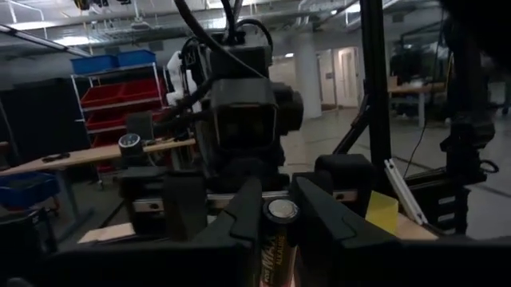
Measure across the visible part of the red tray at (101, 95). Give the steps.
Actual size ≈ 60.5 cm
Opposite edges: (81, 99), (122, 92)
Apparent size = √((122 − 81)² + (99 − 92)²) = 42 px
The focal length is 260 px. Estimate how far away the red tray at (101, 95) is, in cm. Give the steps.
Distance = focal length × actual size / apparent size = 260 × 60.5 / 42 = 374.5 cm
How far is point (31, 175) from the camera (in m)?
2.91
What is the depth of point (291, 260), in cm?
9.1
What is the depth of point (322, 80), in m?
5.33
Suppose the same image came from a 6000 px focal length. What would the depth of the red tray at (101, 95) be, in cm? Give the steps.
Distance = focal length × actual size / apparent size = 6000 × 60.5 / 42 = 8642.9 cm
